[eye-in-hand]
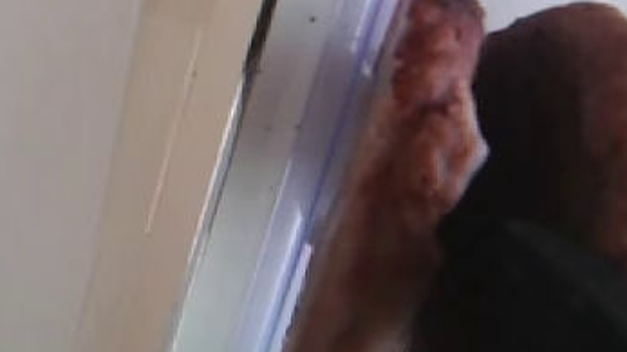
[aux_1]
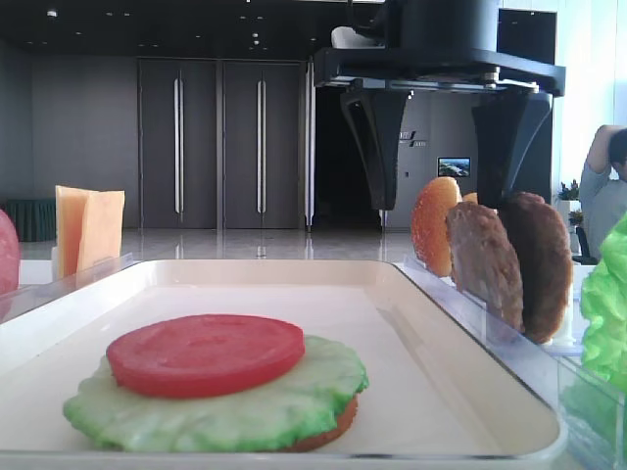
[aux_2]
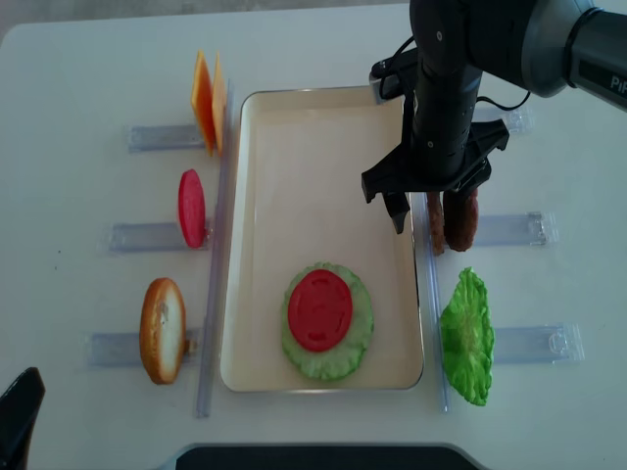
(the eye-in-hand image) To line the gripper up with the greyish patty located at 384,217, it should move 0.8 in right and 0.4 in up.
